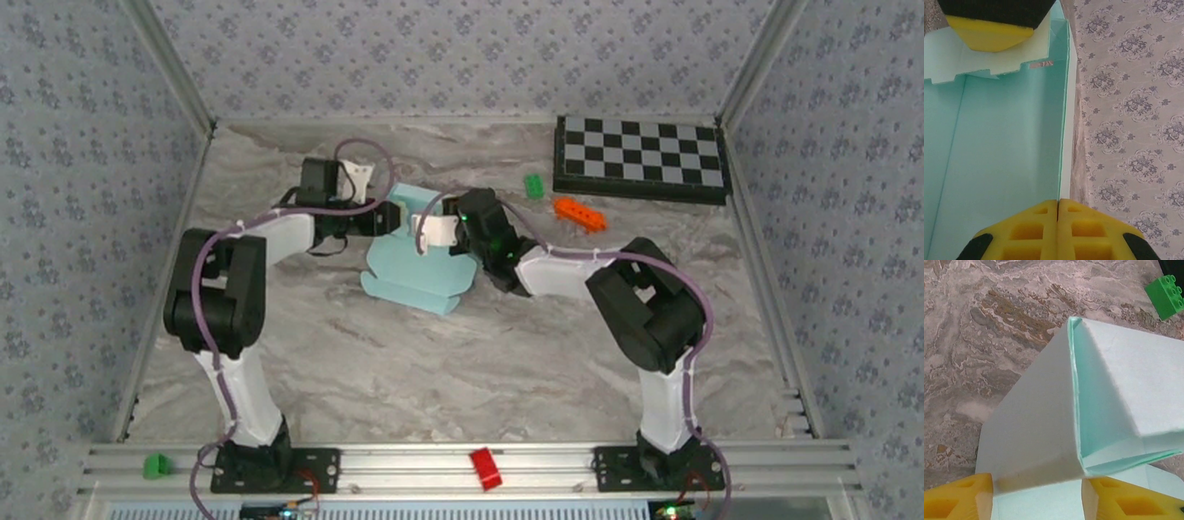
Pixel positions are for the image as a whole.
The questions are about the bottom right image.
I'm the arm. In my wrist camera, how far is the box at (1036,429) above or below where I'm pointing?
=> Target offset 2.9 centimeters up.
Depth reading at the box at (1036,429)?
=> It's about 7.9 centimeters away.
